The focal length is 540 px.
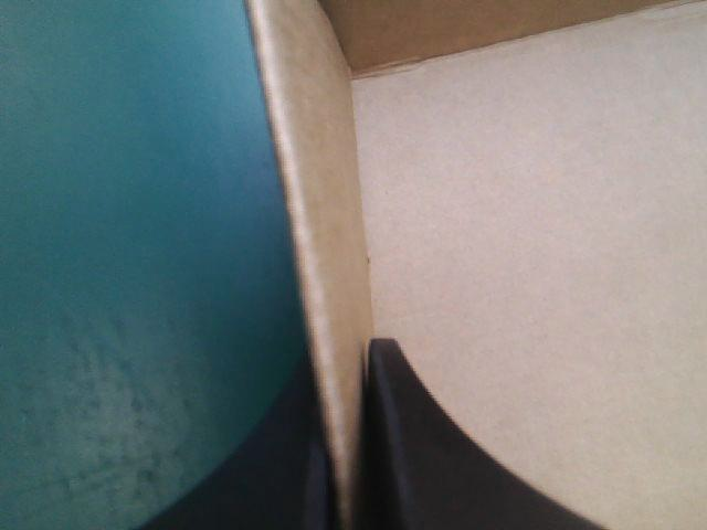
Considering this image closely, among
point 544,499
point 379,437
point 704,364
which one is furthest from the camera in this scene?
point 704,364

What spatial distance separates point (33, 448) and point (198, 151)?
0.11 meters

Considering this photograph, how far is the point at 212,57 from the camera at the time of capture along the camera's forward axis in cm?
17.7

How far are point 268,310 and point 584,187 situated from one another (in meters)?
0.11

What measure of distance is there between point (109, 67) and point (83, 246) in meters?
0.06

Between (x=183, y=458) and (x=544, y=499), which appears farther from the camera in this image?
(x=183, y=458)

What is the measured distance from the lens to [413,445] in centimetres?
7.7

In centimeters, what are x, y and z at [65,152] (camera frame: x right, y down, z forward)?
(-9.2, -2.8, 17.9)

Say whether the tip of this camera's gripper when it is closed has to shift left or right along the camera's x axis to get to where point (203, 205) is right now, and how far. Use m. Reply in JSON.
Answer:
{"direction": "left", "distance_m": 0.049}

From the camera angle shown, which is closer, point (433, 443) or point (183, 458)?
point (433, 443)

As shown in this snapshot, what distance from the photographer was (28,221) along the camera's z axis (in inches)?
7.10

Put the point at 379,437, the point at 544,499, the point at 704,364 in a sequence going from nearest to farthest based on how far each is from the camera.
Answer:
the point at 544,499, the point at 379,437, the point at 704,364

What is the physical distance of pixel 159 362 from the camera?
181 mm

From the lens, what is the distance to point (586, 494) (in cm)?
17.0

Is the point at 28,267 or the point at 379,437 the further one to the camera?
the point at 28,267

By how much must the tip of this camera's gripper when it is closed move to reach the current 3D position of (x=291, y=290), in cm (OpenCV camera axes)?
(-2.1, -1.4, 5.9)

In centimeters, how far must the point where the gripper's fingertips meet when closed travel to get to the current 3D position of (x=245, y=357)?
7.0

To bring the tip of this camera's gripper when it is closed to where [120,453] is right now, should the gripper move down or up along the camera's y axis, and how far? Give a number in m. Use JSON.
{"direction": "down", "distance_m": 0.040}

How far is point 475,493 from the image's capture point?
0.212 feet

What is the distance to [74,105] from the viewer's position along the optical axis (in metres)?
0.18

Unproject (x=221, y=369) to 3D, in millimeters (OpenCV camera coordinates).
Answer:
(-42, 43, 181)

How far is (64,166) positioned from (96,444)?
93 millimetres

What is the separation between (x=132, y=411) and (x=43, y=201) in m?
0.07

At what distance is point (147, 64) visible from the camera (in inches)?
6.99

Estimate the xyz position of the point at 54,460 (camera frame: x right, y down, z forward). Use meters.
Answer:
(-0.098, 0.074, 0.183)

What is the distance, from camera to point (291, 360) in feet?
0.59

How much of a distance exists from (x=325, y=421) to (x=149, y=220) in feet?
0.39
